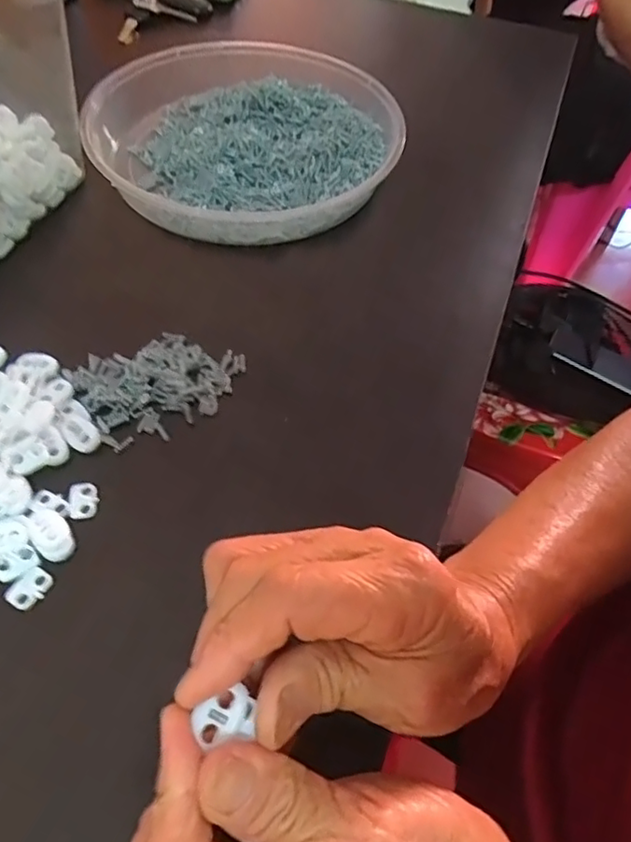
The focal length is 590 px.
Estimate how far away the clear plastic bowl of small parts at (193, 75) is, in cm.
45.3
